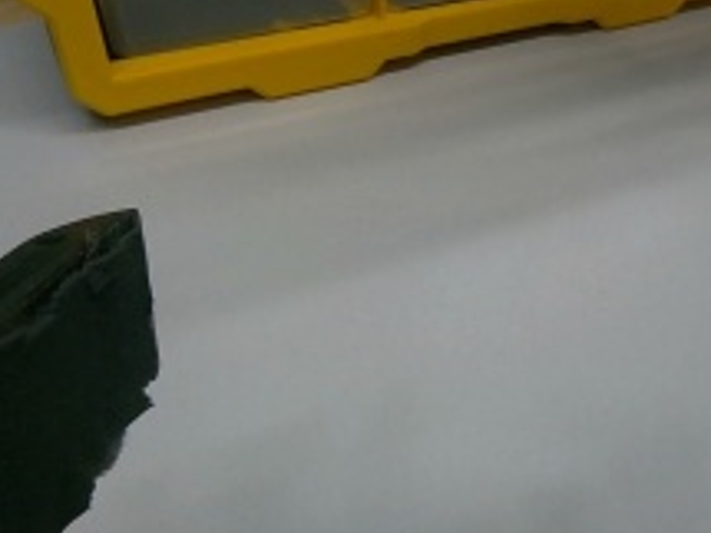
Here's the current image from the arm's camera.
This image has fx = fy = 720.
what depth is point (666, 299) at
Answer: 0.229 meters
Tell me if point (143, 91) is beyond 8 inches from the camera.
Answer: yep
